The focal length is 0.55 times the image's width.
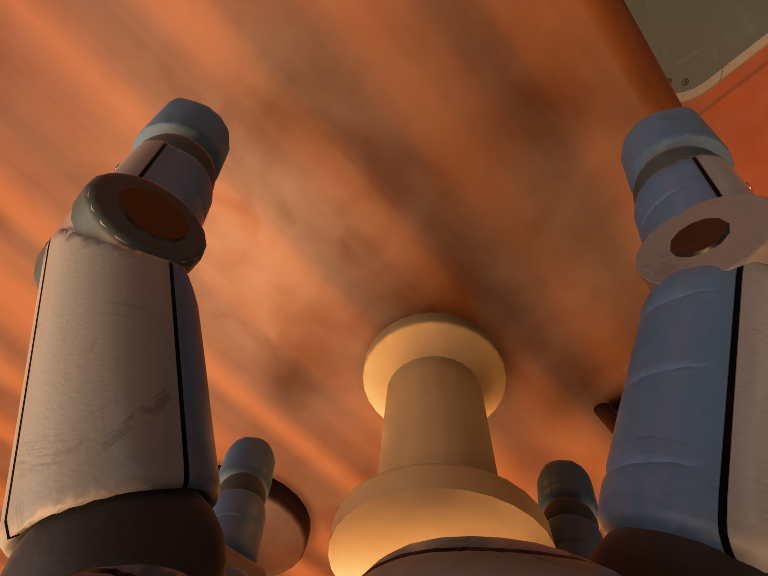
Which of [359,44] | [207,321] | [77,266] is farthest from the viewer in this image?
[207,321]

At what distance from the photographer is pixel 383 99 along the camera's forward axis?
153 millimetres

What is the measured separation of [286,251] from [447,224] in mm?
68

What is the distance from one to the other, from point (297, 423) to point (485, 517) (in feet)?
0.44

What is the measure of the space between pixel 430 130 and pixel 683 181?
0.09 metres

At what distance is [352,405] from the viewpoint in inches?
8.61

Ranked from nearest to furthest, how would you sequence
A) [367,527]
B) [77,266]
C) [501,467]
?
[77,266] < [367,527] < [501,467]

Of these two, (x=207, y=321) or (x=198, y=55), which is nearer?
(x=198, y=55)

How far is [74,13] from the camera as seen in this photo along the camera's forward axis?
0.487 feet

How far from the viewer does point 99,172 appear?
173mm

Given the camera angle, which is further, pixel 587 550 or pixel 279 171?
pixel 279 171

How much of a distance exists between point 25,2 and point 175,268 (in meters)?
0.15

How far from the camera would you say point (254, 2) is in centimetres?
14.3

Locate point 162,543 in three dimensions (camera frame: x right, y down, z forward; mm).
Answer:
(-24, 27, 46)

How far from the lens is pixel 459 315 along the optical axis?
0.19m

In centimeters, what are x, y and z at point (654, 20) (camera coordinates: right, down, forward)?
(33.8, -33.5, 53.8)

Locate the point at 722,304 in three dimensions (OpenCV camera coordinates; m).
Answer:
(0.046, 0.002, 0.059)

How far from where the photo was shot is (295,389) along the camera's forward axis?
21.7 cm

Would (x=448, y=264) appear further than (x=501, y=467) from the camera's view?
No

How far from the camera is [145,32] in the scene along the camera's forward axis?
14.9 cm

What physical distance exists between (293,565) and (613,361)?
0.22 meters

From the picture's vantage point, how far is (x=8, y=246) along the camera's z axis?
19.2cm

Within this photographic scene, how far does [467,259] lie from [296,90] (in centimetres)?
9.2
